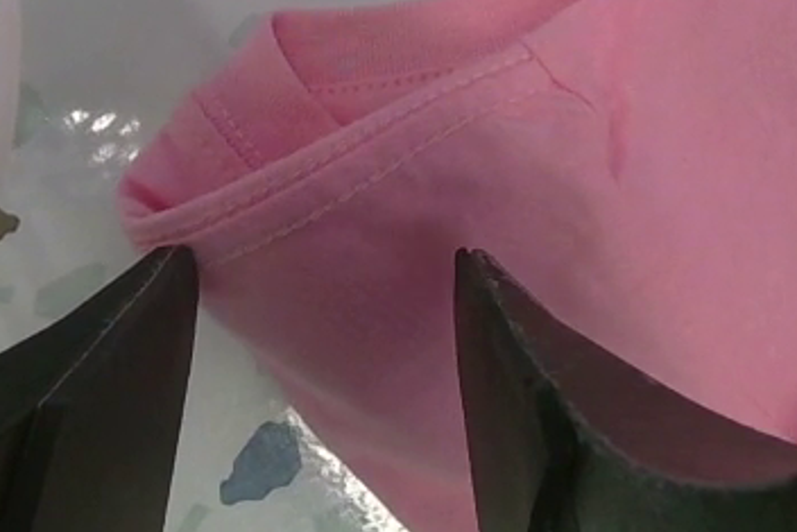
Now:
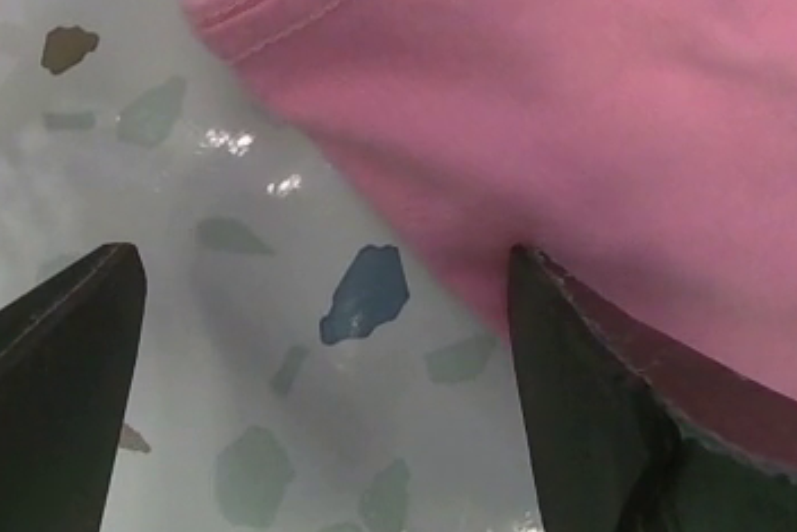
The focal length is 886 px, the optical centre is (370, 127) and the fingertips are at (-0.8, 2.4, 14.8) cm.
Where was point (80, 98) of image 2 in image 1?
out of view
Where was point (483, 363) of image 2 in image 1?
[362, 524]
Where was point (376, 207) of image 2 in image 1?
[278, 391]
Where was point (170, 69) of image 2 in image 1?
[91, 256]
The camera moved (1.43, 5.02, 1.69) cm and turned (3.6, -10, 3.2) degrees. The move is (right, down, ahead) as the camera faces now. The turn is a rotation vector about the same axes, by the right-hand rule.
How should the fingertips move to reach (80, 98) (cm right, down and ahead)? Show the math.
Match in image 1: out of view, so can't triangulate
Estimated depth ≈ 16.9 cm
Right of the camera = (x - centre x) · depth / focal length = (80 - 370) · 16.9 / 886 = -5.5 cm
Down from the camera = (y - centre y) · depth / focal length = (98 - 127) · 16.9 / 886 = -0.6 cm
From the fingertips = (right, down, depth) - fingertips = (-5.5, -0.6, 16.9) - (-0.8, 2.4, 14.8) = (-4.7, -3.0, 2.1) cm
Between the fingers? no
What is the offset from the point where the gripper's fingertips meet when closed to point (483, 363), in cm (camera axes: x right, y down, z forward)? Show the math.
Match in image 1: (362, 524)
Lens distortion: small
Corrected for the turn = (362, 524) rotated by (-3.6, 10, -3.2) degrees = (545, 596)
Disparity in y = 596 - 363 = 233 px
Pixels from centre = 596 - 127 = 469 px
Depth = (focal length · move down - pixels from centre · move ahead) / disparity = (886 · 5.02 - 469 · 1.69) / 233 = (4447.72 - 792.61) / 233 = 3655.11 / 233 = 15.7 cm
Right of the camera = (x - centre x) · depth / focal length = (483 - 370) · 15.7 / 886 = 2.0 cm
Down from the camera = (y - centre y) · depth / focal length = (363 - 127) · 15.7 / 886 = 4.2 cm
From the fingertips = (right, down, depth) - fingertips = (2.0, 4.2, 15.7) - (-0.8, 2.4, 14.8) = (2.8, 1.8, 0.9) cm
Between the fingers? maybe
